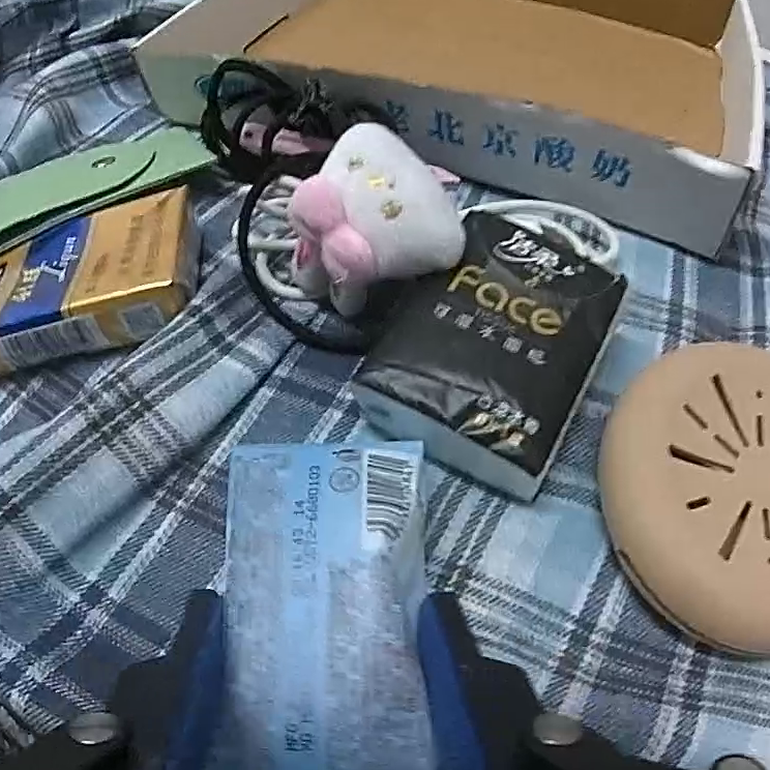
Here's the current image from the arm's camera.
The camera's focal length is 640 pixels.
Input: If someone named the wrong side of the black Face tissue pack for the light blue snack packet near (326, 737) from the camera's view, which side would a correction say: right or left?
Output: Left
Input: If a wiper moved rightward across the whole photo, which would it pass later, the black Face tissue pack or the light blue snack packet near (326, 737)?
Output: The black Face tissue pack
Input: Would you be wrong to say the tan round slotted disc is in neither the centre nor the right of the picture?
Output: Yes
